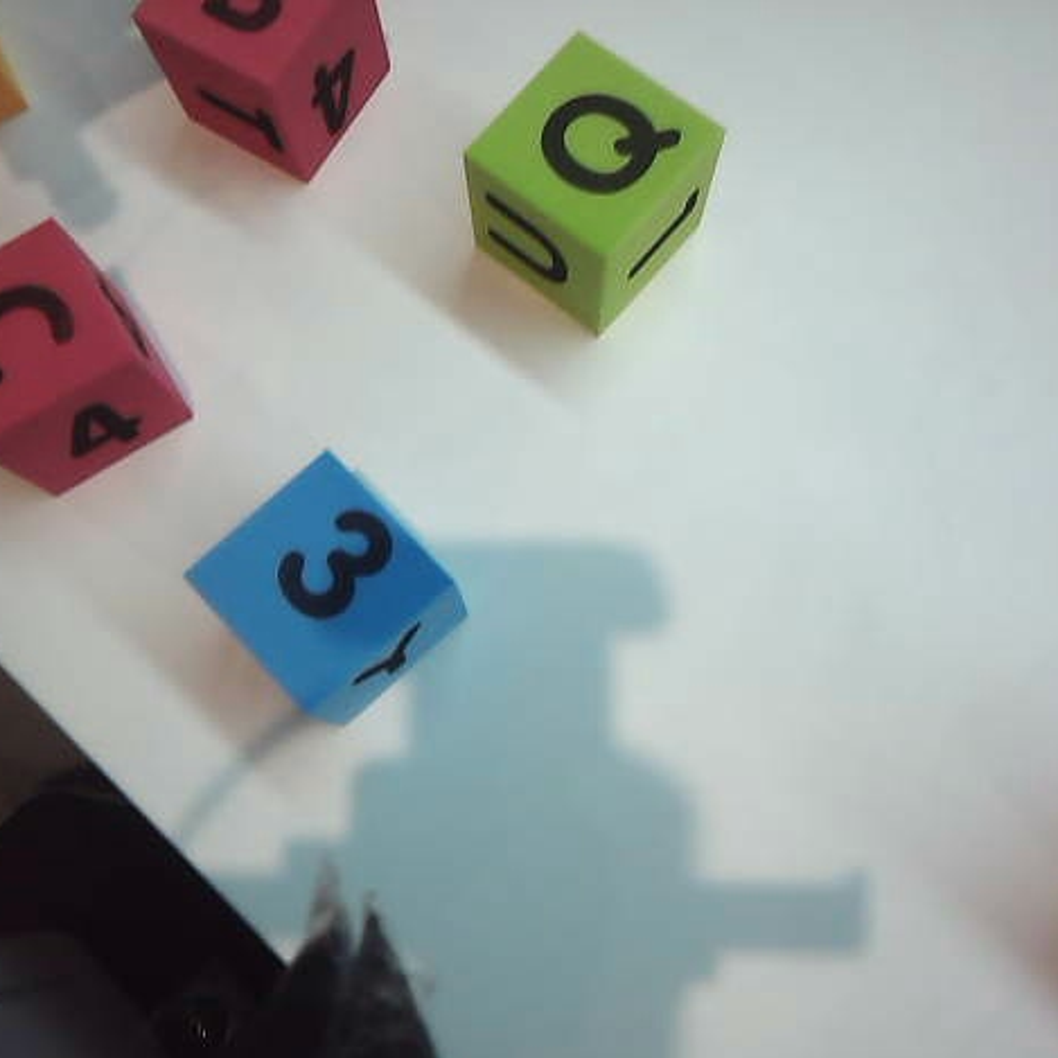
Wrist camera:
the blue cube located at (x=323, y=580) depth value = 26.0 cm
the blue cube located at (x=323, y=580) physical width = 4.9 cm
